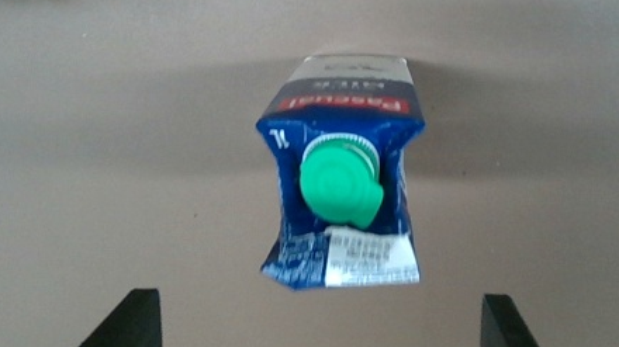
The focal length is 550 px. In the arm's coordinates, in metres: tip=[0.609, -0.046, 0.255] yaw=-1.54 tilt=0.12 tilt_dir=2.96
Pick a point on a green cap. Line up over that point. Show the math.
Green cap: pixel (341, 162)
Where the gripper would land: (334, 241)
Offset right in the picture ~ 0.004 m
Offset up in the picture ~ 0.035 m
Picture right, in the arm's axes = (cos(yaw), sin(yaw)) = (cos(-1.54), sin(-1.54)) = (0.031, -1.000)
Picture up, in the arm's axes = (-sin(yaw), cos(yaw)) = (1.000, 0.031)
Move = offset right * picture right + offset up * picture up = 0.004 * (0.031, -1.000) + 0.035 * (1.000, 0.031) = (0.035, -0.003) m
New position = tip + move = (0.609, -0.046) + (0.035, -0.003) = (0.644, -0.049) m
Distance to move = sqrt(0.035**2 + (-0.003)**2) = 0.035 m
Lined up before moving (within 0.02 m)? 0.035 >= 0.02, so no
